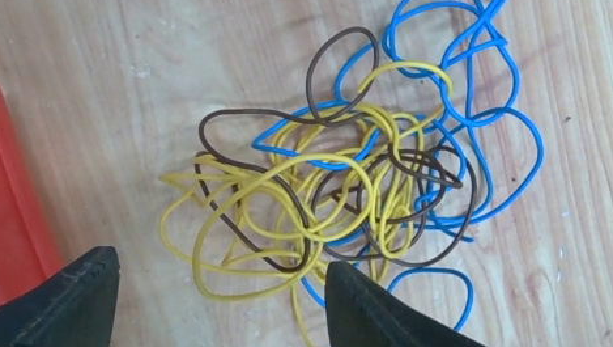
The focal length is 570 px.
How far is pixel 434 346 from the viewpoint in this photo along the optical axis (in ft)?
0.300

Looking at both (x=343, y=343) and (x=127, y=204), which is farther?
(x=127, y=204)

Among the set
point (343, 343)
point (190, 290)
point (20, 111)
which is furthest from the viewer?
point (190, 290)

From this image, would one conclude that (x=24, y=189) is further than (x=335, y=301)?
Yes

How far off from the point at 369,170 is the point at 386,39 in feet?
0.167

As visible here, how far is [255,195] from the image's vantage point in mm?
229

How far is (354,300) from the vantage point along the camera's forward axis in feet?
0.381

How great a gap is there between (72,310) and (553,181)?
20.8cm

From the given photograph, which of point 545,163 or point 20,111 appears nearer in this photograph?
point 20,111

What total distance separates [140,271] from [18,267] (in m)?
0.056

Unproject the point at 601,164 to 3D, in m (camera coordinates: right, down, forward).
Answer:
(0.119, -0.003, 0.251)

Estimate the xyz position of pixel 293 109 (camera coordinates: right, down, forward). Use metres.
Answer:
(-0.006, -0.025, 0.226)

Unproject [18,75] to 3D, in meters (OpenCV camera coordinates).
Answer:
(-0.111, -0.038, 0.205)

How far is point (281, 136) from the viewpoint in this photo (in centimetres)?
22.5

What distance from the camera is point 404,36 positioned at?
22.8 cm

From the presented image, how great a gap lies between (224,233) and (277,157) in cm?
3.8

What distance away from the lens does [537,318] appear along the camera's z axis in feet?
0.849

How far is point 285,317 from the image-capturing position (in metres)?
0.240

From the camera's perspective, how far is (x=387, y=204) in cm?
23.5

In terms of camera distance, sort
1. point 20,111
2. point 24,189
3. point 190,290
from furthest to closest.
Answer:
point 190,290
point 20,111
point 24,189

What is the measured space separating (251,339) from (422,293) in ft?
0.248

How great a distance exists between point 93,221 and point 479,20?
17.0 cm

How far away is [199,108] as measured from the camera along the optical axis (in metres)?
0.219
